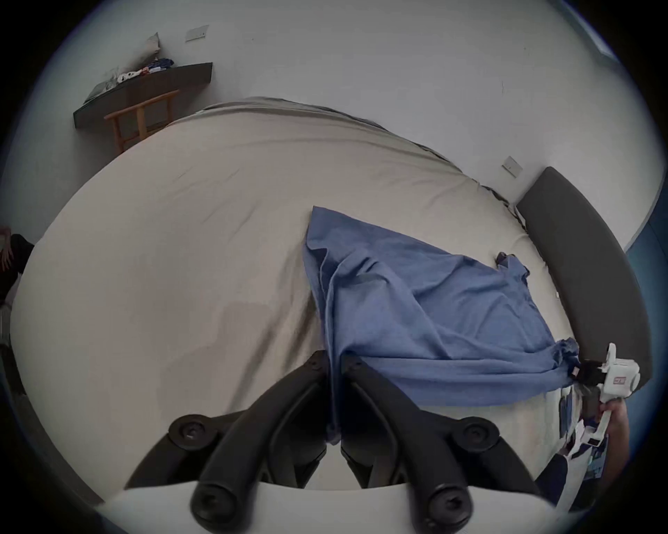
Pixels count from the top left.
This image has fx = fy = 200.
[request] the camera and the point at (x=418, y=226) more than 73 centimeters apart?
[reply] no
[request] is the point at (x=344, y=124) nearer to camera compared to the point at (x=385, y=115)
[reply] yes
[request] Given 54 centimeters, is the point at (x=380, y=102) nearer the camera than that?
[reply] no
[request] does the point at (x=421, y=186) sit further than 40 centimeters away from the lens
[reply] yes
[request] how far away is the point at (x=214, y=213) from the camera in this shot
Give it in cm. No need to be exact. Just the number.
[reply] 26
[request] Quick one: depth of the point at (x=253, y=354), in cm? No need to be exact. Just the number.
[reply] 17
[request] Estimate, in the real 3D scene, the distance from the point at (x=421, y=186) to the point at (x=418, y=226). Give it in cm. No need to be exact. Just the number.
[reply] 22
